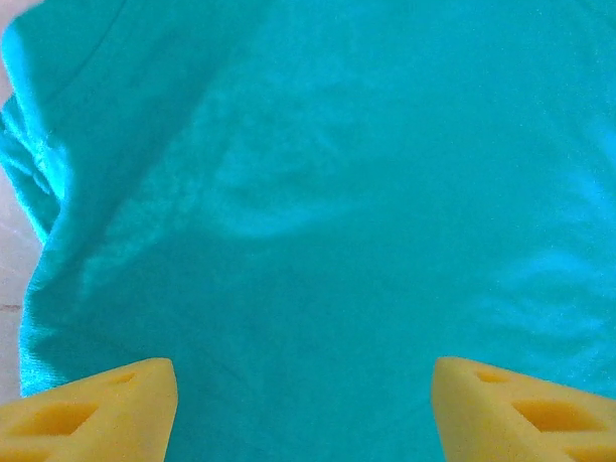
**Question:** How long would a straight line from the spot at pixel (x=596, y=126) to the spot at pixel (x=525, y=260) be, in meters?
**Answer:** approx 0.14 meters

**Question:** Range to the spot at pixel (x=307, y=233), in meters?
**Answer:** I'd say 0.15 meters.

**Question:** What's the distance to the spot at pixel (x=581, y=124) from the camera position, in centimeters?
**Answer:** About 28 centimeters from the camera.

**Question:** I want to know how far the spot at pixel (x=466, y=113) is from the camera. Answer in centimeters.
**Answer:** Approximately 21 centimeters.

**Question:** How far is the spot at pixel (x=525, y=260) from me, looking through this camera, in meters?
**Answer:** Depth: 0.24 meters.

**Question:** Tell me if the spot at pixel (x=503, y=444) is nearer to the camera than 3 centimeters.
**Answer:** no

